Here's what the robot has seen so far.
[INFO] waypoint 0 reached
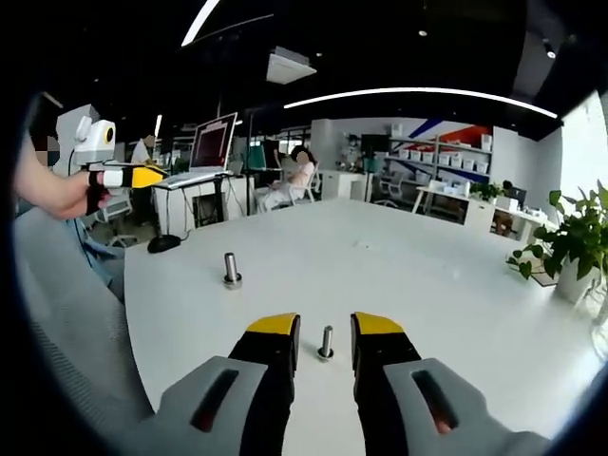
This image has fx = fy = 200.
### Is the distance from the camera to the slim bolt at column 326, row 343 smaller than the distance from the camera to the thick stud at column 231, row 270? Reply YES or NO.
YES

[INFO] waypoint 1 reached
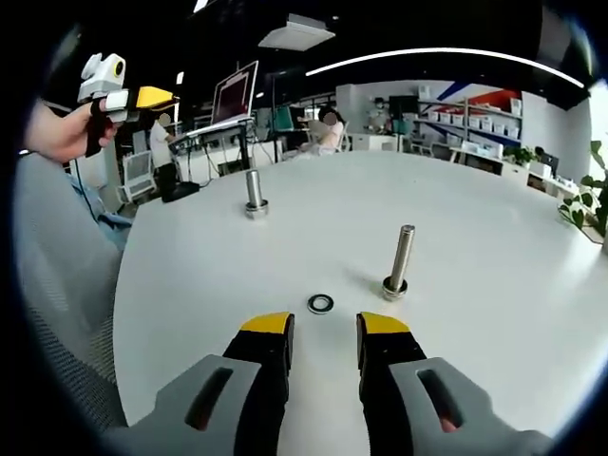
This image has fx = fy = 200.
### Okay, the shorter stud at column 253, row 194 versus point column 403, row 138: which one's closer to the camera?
the shorter stud at column 253, row 194

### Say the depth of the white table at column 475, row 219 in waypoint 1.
24.5 centimetres

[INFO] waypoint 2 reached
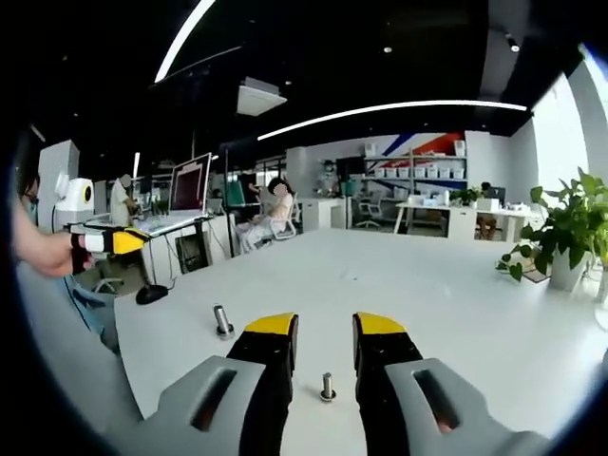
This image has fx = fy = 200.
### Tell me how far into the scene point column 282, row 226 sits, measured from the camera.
233.7 centimetres

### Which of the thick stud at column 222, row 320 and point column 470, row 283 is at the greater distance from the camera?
point column 470, row 283

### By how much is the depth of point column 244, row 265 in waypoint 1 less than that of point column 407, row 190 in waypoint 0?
436.0 centimetres

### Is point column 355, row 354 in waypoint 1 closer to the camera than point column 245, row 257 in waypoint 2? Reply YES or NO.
YES

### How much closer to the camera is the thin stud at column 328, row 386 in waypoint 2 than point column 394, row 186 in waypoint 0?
418.4 centimetres

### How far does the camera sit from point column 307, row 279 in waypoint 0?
37.6 centimetres

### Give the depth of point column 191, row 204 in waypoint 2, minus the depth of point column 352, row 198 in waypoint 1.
36.0 centimetres

